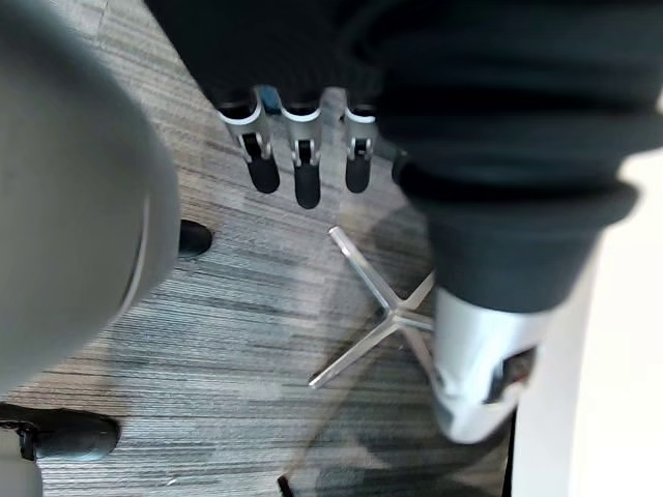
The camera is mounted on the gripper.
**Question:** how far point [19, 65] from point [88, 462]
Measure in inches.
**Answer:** I get 24.1 inches.

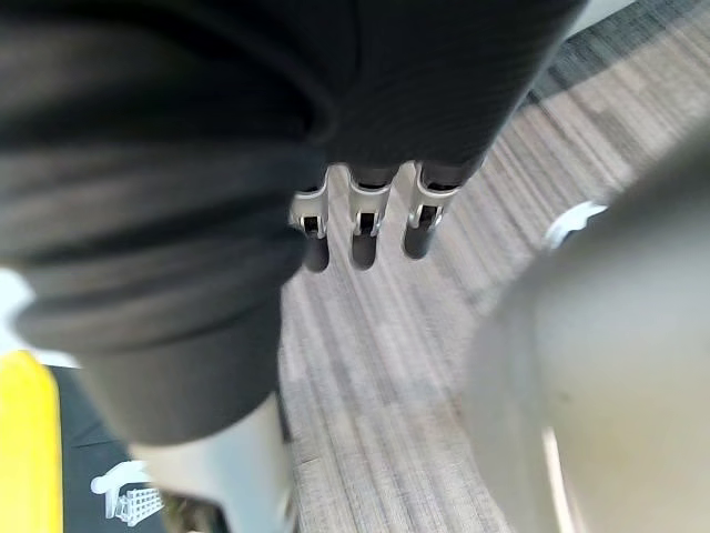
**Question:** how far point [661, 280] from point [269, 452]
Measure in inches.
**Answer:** I get 8.8 inches.

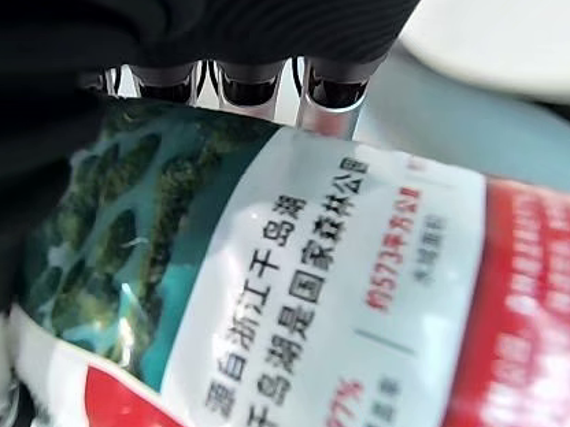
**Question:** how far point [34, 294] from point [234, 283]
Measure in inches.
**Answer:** I get 1.4 inches.

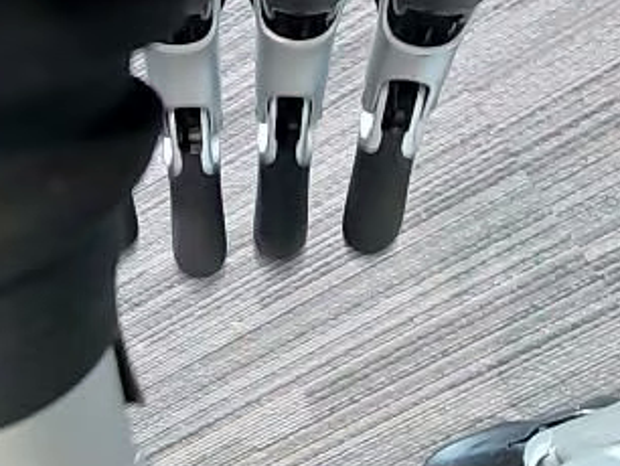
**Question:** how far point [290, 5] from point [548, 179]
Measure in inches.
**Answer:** I get 20.1 inches.

